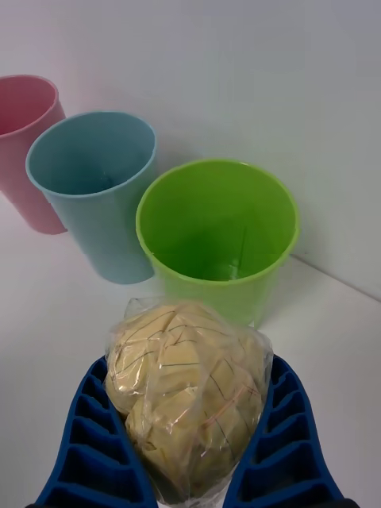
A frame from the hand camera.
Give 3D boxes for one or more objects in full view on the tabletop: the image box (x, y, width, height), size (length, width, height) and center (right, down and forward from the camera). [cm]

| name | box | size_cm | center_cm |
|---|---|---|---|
| green plastic cup | [137, 160, 162, 165] | [16.8, 16.3, 21.6] | [3.1, 1.6, 41.1] |

